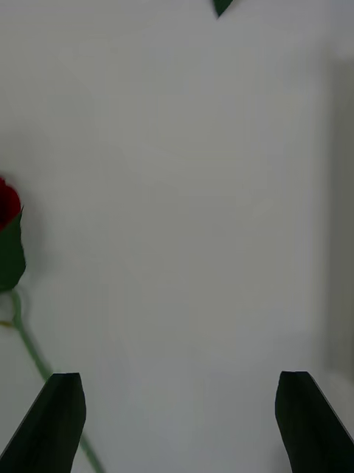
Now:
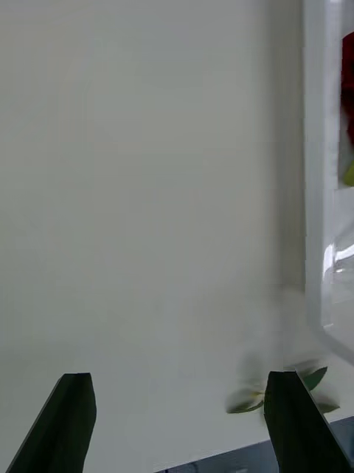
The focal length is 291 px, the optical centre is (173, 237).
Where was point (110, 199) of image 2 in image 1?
[166, 238]
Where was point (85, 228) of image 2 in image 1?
[137, 260]
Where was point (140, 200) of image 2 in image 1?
[194, 244]
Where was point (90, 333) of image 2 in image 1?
[113, 373]
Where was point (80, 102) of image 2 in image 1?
[160, 151]
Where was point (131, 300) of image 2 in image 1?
[163, 346]
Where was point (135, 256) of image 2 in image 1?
[177, 299]
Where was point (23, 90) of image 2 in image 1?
[118, 135]
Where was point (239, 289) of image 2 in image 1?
[278, 360]
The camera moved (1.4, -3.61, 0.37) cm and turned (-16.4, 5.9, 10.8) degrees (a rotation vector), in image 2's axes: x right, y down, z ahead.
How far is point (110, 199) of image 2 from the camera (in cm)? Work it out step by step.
In image 1: (166, 238)
Lens distortion: small
Corrected for the turn = (166, 238) rotated by (16.4, -5.9, -10.8) degrees = (127, 157)
Parallax in y = 157 - 199 = -42 px
Pixels from centre = 157 - 237 = -80 px
Depth = (focal length * move down - pixels from centre * move ahead) / parallax = (291 * (-3.61) - (-80) * 0.37) / (-42) = (-1050.51 - (-29.6)) / (-42) = -1020.91 / (-42) = 24.3 cm
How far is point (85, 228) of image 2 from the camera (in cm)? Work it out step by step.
In image 1: (137, 260)
Lens distortion: small
Corrected for the turn = (137, 260) rotated by (16.4, -5.9, -10.8) degrees = (102, 185)
Parallax in y = 185 - 228 = -43 px
Pixels from centre = 185 - 237 = -52 px
Depth = (focal length * move down - pixels from centre * move ahead) / parallax = (291 * (-3.61) - (-52) * 0.37) / (-43) = (-1050.51 - (-19.24)) / (-43) = -1031.27 / (-43) = 24.0 cm
